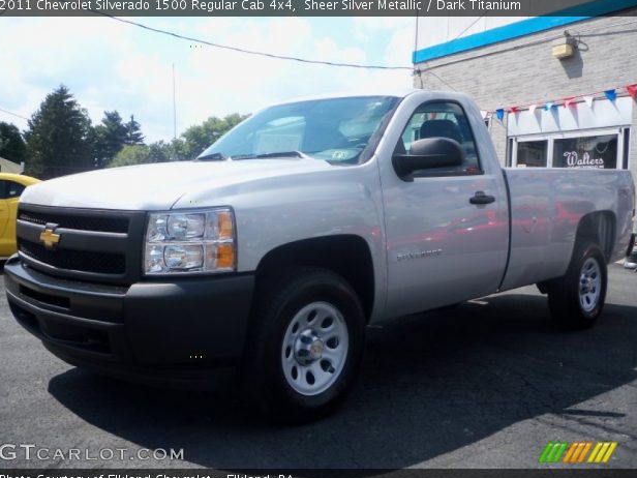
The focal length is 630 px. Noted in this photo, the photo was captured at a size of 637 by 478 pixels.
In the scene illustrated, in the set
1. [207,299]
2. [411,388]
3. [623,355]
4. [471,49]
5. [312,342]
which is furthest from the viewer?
[471,49]

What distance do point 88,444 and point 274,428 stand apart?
97cm

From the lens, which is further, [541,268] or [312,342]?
[541,268]

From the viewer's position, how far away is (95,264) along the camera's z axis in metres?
3.24

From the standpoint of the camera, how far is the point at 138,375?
3161 mm

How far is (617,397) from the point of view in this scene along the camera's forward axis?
4.12 m

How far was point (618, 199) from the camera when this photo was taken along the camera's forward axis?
6405 mm

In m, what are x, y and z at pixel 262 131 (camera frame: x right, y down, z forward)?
(-0.44, -0.83, 4.87)

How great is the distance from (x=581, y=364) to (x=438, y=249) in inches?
63.5

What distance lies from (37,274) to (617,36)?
1256 centimetres

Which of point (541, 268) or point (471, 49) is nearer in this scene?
point (541, 268)

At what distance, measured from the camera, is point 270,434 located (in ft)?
11.2

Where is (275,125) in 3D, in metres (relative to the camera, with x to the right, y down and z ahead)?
(-0.33, -0.87, 4.84)

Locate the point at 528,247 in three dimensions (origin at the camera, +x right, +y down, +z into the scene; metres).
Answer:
(1.71, 0.07, 5.12)

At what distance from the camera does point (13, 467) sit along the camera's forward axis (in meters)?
2.98

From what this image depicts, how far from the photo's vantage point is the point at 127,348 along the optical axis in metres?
3.03

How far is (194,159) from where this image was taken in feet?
15.3

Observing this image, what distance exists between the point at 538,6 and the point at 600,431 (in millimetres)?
12888

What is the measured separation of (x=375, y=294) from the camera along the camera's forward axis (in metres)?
3.94

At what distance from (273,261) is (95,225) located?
956 millimetres

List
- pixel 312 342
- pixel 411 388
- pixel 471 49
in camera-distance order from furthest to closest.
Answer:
1. pixel 471 49
2. pixel 411 388
3. pixel 312 342

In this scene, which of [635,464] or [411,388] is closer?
[635,464]

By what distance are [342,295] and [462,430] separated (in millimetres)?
1005
